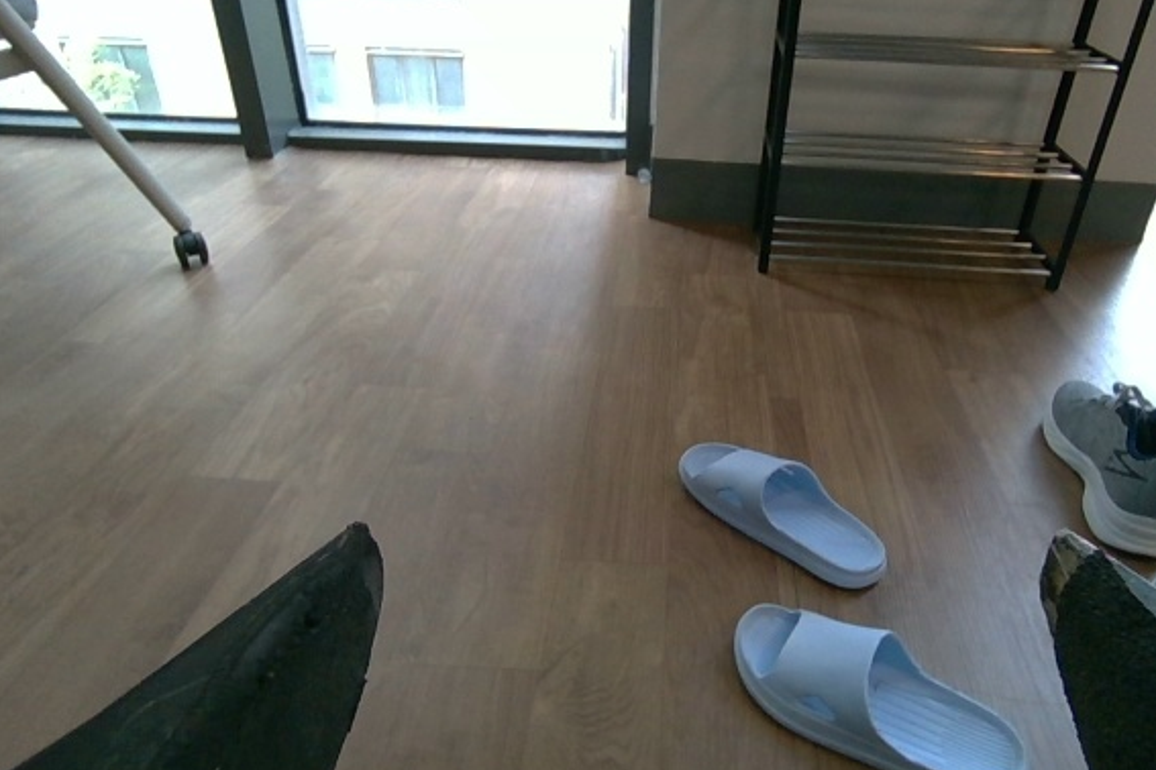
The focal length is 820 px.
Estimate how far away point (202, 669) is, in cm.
7.2
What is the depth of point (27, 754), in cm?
59.5
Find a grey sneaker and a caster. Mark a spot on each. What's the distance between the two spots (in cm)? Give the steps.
Grey sneaker: pixel (1118, 441), depth: about 79.0 cm
Caster: pixel (190, 243), depth: about 134.6 cm
Difference across the image: about 124.4 cm
Depth difference = 134.6 - 79.0 = 55.6 cm
Distance = sqrt(difference across the image^2 + depth difference^2) = sqrt(124.4^2 + 55.6^2) = 136.3 cm
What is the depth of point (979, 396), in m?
0.981
